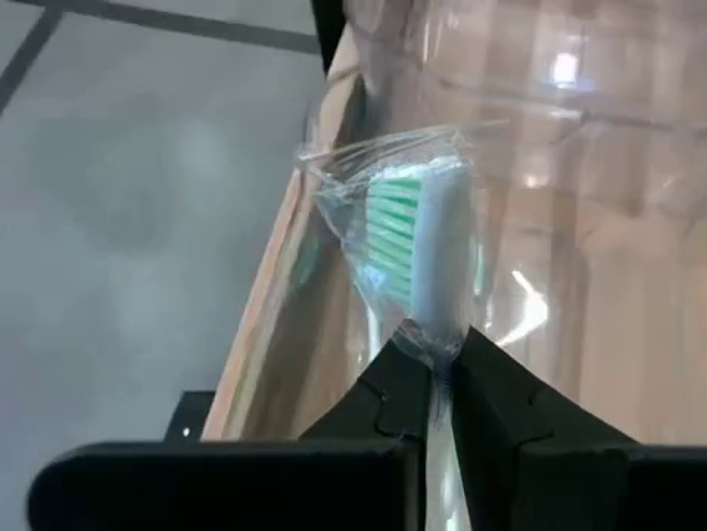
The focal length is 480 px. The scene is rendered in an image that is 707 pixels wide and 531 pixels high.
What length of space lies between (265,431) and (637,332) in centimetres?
21.3

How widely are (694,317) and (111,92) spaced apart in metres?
1.625

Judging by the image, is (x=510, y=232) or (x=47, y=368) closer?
(x=510, y=232)

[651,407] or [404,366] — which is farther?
[651,407]

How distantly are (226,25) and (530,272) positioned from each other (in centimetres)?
156.2

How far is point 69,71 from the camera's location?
5.030 feet

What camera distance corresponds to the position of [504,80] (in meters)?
0.330

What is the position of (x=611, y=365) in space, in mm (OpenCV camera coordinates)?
(145, 56, 254)

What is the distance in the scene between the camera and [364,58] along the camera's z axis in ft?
1.090

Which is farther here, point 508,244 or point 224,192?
point 224,192

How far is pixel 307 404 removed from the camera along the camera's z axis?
0.261 m

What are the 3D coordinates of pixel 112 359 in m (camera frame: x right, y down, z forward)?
(-0.571, 0.224, 1.184)

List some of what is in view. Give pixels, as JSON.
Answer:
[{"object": "wrapped green-bristled toothbrush", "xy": [427, 242]}]

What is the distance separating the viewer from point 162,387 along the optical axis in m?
1.146

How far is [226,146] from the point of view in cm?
136.6

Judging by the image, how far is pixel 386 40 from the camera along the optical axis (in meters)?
0.343

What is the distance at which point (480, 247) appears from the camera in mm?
287

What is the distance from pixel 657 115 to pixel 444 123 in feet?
0.482
